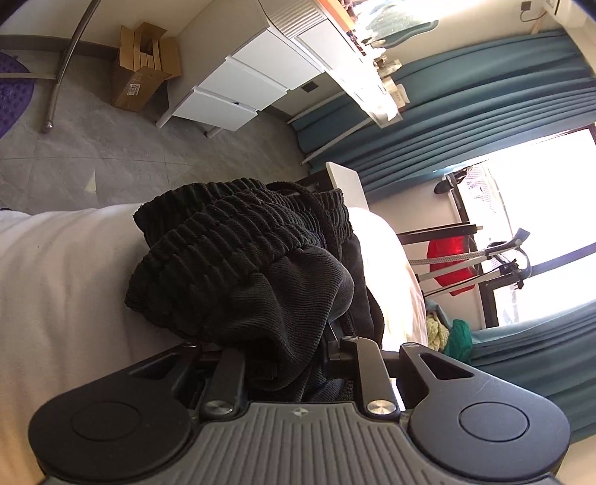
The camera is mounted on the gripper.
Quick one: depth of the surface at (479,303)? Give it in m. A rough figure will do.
1.6 m
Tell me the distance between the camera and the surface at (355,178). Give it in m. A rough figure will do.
1.4 m
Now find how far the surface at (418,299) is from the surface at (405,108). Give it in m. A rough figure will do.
1.4 m
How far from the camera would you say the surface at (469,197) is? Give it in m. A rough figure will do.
1.6 m
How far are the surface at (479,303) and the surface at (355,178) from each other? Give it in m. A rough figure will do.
1.2 m
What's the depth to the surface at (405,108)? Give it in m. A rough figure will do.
1.5 m
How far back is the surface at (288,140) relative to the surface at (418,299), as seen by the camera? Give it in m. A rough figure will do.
1.1 m
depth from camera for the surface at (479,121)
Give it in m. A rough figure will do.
1.3 m
